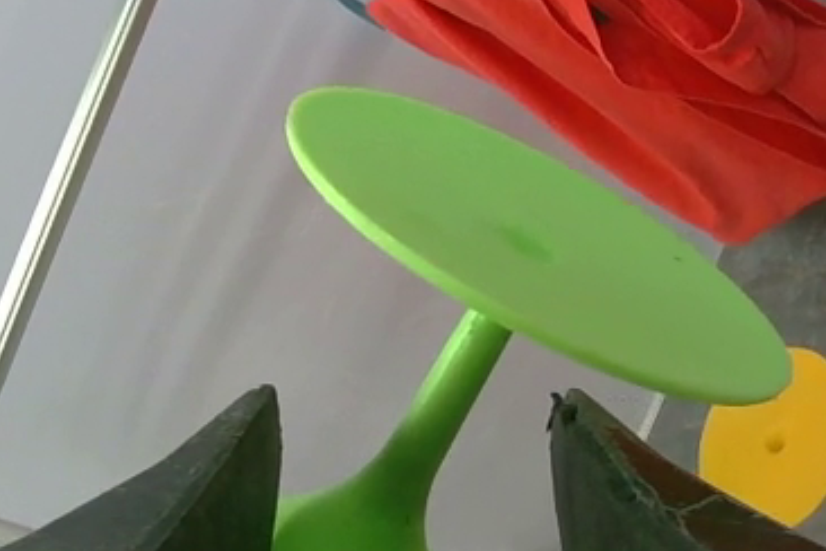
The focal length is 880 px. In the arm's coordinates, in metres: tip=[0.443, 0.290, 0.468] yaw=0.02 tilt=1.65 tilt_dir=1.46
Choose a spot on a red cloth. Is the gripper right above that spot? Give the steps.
Red cloth: pixel (712, 86)
Where the gripper would land: (413, 416)
Gap right in the image ≈ -0.012 m, ignoring height (the point only appears right of the landing spot because of the viewpoint)
Gap up in the image ≈ 0.329 m
Image right, in the arm's axes = (cos(yaw), sin(yaw)) = (cos(0.02), sin(0.02)) = (1.000, 0.020)
Image up, in the arm's axes = (-sin(yaw), cos(yaw)) = (-0.020, 1.000)
Move = gap right × image right + gap up × image up = -0.012 × (1.000, 0.020) + 0.329 × (-0.020, 1.000) = (-0.019, 0.329) m
Goal = tip + move = (0.443, 0.290) + (-0.019, 0.329) = (0.424, 0.619) m
Distance to move = √((-0.019)² + 0.329²) = 0.330 m
Lined up (within 0.02 m)? 0.330 ≥ 0.02, so no
